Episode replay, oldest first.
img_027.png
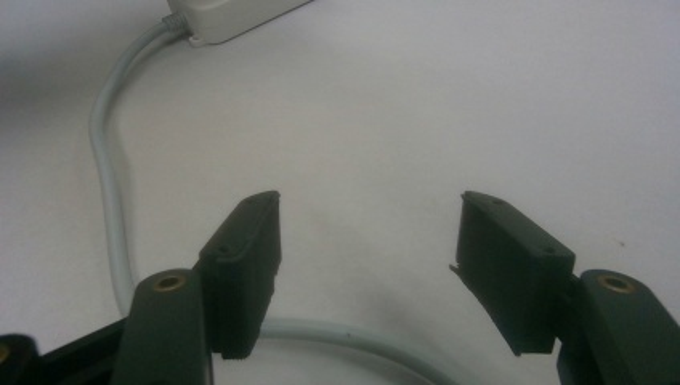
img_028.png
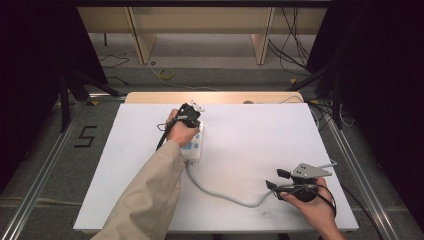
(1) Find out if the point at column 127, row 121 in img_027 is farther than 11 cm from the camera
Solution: yep
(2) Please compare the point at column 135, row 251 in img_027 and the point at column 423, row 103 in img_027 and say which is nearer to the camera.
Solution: point at column 135, row 251 in img_027
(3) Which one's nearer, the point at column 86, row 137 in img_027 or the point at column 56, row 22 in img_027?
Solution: point at column 86, row 137 in img_027
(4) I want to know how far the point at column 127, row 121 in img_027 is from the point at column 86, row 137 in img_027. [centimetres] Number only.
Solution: 2.6
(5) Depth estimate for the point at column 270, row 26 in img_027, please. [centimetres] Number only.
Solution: 29.0
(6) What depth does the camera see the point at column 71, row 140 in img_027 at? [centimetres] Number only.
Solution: 22.3
